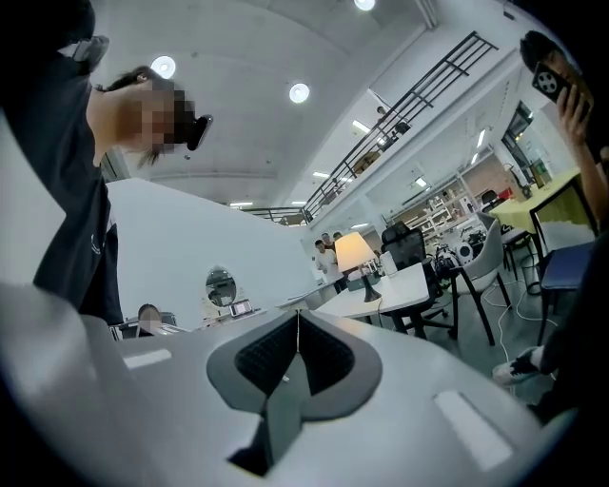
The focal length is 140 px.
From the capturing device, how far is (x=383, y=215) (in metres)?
3.223

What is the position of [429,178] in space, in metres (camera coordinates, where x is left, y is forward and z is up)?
(-3.814, 3.247, 1.884)

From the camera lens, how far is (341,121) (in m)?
3.589

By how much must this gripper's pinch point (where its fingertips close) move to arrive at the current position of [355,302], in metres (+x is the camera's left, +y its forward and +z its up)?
(-0.313, 0.648, -0.296)

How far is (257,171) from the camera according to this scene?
5465mm

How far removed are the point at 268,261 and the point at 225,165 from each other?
446.7 cm

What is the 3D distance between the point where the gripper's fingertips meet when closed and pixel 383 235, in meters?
1.728

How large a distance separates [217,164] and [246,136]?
1.518 meters

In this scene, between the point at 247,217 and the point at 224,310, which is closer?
the point at 224,310

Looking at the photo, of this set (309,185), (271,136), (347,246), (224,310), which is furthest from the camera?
(309,185)

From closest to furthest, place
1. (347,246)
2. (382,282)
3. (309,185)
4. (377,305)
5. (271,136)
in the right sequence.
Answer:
(377,305)
(347,246)
(382,282)
(271,136)
(309,185)

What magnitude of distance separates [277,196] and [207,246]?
5.261m

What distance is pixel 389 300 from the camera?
554 mm

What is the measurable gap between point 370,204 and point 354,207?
34.31 inches

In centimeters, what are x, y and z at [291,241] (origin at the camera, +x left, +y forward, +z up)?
(21.1, 308.7, 0.9)

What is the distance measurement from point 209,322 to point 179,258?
3.394 ft

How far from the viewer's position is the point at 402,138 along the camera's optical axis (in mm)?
2255

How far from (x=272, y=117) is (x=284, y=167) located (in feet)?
6.971

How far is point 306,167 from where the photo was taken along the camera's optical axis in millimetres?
5175

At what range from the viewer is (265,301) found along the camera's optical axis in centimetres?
222.4

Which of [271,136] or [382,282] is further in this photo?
[271,136]

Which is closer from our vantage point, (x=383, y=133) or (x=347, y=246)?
(x=347, y=246)

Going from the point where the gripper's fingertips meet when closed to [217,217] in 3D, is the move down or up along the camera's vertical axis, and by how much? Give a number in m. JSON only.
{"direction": "up", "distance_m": 0.489}

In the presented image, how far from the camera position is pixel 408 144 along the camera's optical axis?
7.347 ft

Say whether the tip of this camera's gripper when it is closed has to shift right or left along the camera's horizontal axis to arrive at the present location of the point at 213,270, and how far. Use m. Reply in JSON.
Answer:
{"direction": "left", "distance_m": 1.343}

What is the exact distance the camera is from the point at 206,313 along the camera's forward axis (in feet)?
5.537

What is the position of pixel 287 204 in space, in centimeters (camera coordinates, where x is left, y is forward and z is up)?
(67.9, 704.8, 182.7)
